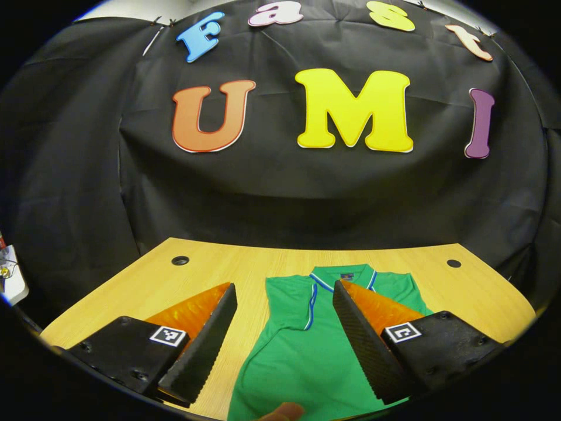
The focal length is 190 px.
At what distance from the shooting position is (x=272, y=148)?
0.503 metres

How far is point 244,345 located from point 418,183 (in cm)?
69.5

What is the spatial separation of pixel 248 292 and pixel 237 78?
706mm

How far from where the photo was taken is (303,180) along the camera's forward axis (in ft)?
1.713

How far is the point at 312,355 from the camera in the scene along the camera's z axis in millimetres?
213

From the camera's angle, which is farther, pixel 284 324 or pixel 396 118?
pixel 396 118

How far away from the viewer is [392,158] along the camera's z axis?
0.481 m

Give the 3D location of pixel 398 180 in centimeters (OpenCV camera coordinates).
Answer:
(37.0, -10.8, 50.2)

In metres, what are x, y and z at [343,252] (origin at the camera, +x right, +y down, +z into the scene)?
(0.210, 0.159, 0.582)

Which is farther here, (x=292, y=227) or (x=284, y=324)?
(x=292, y=227)

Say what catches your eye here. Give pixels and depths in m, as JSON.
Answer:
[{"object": "collar", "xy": [342, 275], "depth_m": 0.463}, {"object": "trimmed sleeve cuff", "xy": [311, 304], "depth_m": 0.351}]

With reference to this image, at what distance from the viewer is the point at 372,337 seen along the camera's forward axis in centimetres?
6.3

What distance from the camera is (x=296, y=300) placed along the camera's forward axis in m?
0.367

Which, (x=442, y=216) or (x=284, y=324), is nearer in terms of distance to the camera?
(x=284, y=324)

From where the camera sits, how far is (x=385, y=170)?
49.4cm

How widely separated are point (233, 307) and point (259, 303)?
0.288 metres

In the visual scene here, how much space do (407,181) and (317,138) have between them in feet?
1.086

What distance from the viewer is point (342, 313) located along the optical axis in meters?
0.110
